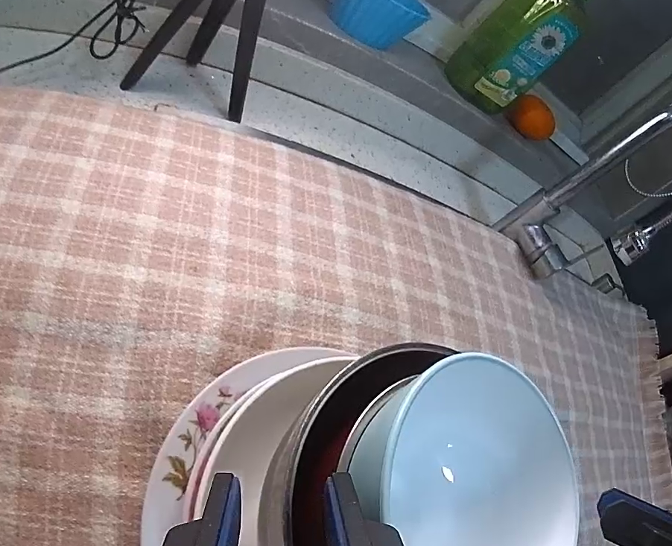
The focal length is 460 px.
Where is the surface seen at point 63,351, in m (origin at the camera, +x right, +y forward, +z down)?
(-0.134, 0.195, 0.034)

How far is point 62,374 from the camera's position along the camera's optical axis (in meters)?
0.189

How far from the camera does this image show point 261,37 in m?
0.442

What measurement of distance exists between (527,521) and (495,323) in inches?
10.81

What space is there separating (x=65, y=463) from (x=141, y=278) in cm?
11.0

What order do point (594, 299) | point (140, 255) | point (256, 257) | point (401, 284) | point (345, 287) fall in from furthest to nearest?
point (594, 299) → point (401, 284) → point (345, 287) → point (256, 257) → point (140, 255)

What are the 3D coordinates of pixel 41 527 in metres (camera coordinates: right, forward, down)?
(-0.129, 0.146, 0.107)

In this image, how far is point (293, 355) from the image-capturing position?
0.235 metres

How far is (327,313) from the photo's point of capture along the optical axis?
0.297m

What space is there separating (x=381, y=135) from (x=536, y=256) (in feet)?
0.761

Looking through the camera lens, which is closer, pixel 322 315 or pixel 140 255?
pixel 140 255

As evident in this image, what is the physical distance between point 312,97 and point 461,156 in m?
0.223

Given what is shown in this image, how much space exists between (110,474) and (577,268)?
0.750 meters

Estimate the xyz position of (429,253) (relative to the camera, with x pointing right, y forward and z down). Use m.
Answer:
(0.083, 0.402, -0.019)

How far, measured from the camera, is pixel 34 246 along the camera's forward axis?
0.213 meters

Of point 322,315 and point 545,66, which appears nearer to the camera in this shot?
point 322,315

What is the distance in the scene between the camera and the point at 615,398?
0.510 meters

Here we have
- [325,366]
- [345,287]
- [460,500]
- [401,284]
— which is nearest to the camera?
[460,500]

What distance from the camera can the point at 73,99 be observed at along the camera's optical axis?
288 millimetres

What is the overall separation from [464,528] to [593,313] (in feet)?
1.808

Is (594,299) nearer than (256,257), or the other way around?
(256,257)

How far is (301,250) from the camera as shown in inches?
12.51

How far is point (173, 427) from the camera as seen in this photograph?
0.595 ft
